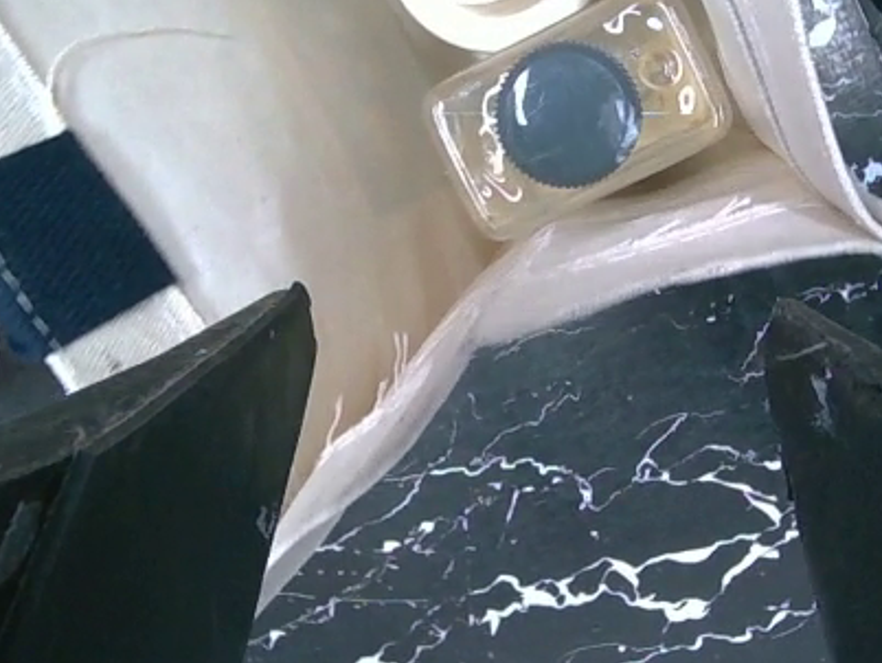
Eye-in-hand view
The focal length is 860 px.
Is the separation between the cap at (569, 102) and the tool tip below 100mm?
yes

